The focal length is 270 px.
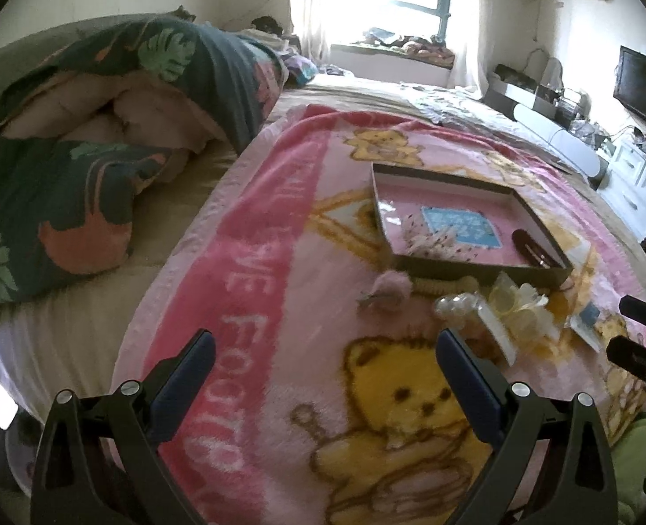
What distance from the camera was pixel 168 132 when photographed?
395 mm

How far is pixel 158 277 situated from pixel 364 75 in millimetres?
2874

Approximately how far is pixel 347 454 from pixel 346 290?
164 millimetres

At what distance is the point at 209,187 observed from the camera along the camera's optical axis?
0.444m

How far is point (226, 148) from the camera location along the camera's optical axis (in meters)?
0.561

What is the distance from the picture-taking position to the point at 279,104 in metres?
0.822

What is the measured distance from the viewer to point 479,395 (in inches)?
2.71

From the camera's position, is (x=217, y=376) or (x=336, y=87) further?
(x=336, y=87)

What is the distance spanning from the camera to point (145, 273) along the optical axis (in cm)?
29.7

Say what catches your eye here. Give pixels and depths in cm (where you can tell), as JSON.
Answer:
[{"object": "shallow dark tray", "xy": [479, 269], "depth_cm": 26.9}, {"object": "pink blanket", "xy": [255, 258], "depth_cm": 31.0}, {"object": "dark floral duvet", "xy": [61, 189]}, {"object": "dark hair clip", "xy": [538, 253], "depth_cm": 30.8}, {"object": "beige scrunchie", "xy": [445, 283], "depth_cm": 27.6}]

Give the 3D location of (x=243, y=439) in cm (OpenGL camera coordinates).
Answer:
(-6.2, -13.8, -17.3)

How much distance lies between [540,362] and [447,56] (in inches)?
121.65

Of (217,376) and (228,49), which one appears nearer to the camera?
(217,376)

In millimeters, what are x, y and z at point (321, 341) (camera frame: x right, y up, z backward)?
(-2, -71, -237)

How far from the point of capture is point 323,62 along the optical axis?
2.138m

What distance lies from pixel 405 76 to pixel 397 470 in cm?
308.3

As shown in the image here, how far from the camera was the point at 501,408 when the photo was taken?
0.058 m
